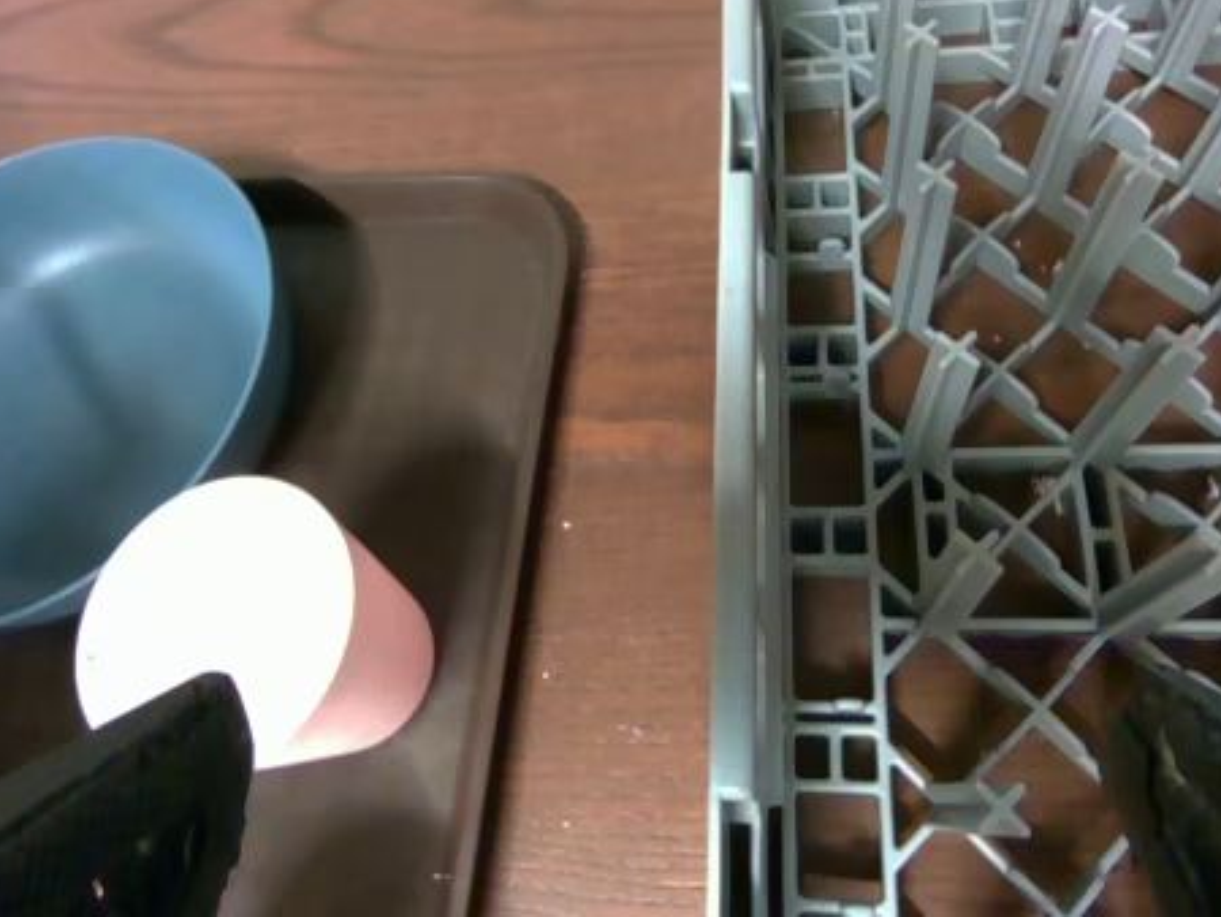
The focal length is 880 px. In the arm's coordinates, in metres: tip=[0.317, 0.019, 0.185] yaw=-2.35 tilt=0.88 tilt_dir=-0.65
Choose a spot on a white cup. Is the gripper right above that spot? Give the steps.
White cup: at (242, 592)
Where the gripper would land: (736, 792)
Error right in the image ~ -0.128 m
Error up in the image ~ 0.048 m
Image right, in the arm's axes = (cos(yaw), sin(yaw)) = (cos(-2.35), sin(-2.35)) = (-0.703, -0.711)
Image up, in the arm's axes = (-sin(yaw), cos(yaw)) = (0.711, -0.703)
Move = error right * image right + error up * image up = -0.128 * (-0.703, -0.711) + 0.048 * (0.711, -0.703) = (0.124, 0.057) m
Goal = tip + move = (0.317, 0.019) + (0.124, 0.057) = (0.441, 0.076) m
Distance to move = sqrt(0.124**2 + 0.057**2) = 0.136 m
Lined up (within 0.02 m)? 0.136 >= 0.02, so no
